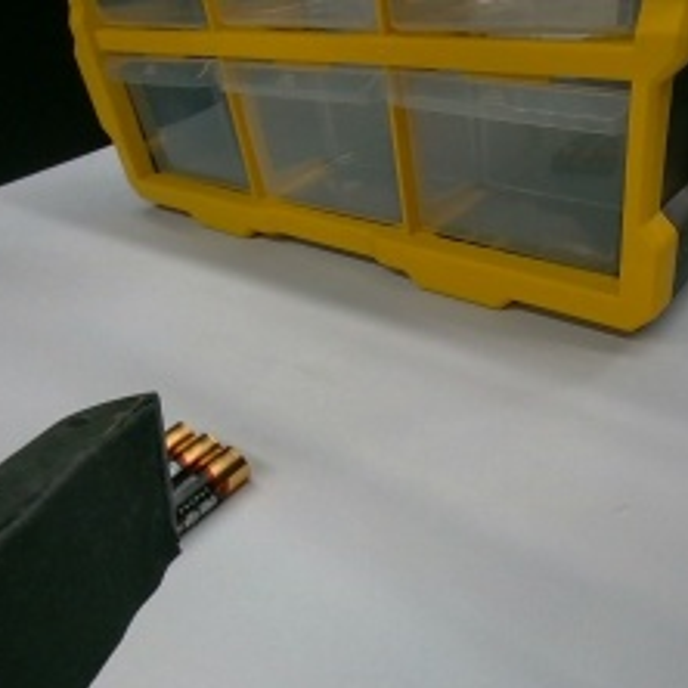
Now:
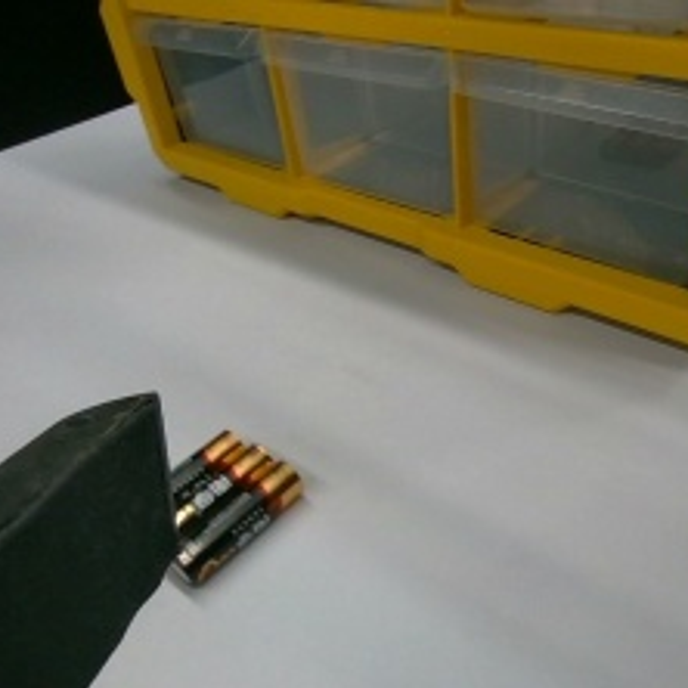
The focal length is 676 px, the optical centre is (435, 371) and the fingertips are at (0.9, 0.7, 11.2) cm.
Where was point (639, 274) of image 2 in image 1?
[574, 266]
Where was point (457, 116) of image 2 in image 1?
[397, 127]
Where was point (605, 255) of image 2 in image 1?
[545, 252]
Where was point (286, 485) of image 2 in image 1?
[233, 468]
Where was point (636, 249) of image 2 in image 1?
[574, 245]
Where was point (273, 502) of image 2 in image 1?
[220, 484]
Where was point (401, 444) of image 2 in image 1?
[347, 431]
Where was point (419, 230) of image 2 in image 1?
[373, 240]
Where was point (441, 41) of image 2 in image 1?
[378, 59]
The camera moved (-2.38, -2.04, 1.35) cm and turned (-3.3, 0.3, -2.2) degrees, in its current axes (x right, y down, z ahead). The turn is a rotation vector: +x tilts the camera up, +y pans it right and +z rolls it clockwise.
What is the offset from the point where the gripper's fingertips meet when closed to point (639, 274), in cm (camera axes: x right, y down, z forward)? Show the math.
Same point in image 1: (574, 266)
Lens distortion: small
Corrected for the turn = (574, 266) rotated by (3.3, -0.3, 2.2) degrees = (576, 231)
Shift in x = 576 - 639 = -63 px
Pixels from centre = 576 - 435 = 141 px
Depth = (focal length × move right - pixels from centre × move ahead) / shift = (676 × (-2.38) - 141 × 1.35) / (-63) = (-1608.88 - 190.35) / (-63) = -1799.23 / (-63) = 28.6 cm
Right of the camera = (x - centre x) × depth / focal length = (639 - 435) × 28.6 / 676 = 8.6 cm
Down from the camera = (y - centre y) × depth / focal length = (274 - 371) × 28.6 / 676 = -4.1 cm
From the fingertips = (right, down, depth) - fingertips = (8.6, -4.1, 28.6) - (0.9, 0.7, 11.2) = (7.7, -4.8, 17.4) cm
Between the fingers? no
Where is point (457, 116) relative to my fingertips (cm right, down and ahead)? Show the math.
Same point in image 1: (397, 127)
Lens distortion: small
Corrected for the turn = (397, 127) rotated by (3.3, -0.3, 2.2) degrees = (403, 81)
Shift in x = 403 - 457 = -54 px
Pixels from centre = 403 - 435 = -32 px
Depth = (focal length × move right - pixels from centre × move ahead) / shift = (676 × (-2.38) - (-32) × 1.35) / (-54) = (-1608.88 - (-43.2)) / (-54) = -1565.68 / (-54) = 29.0 cm
Right of the camera = (x - centre x) × depth / focal length = (457 - 435) × 29.0 / 676 = 0.9 cm
Down from the camera = (y - centre y) × depth / focal length = (116 - 371) × 29.0 / 676 = -10.9 cm
From the fingertips = (right, down, depth) - fingertips = (0.9, -10.9, 29.0) - (0.9, 0.7, 11.2) = (0.0, -11.6, 17.8) cm
Between the fingers? no
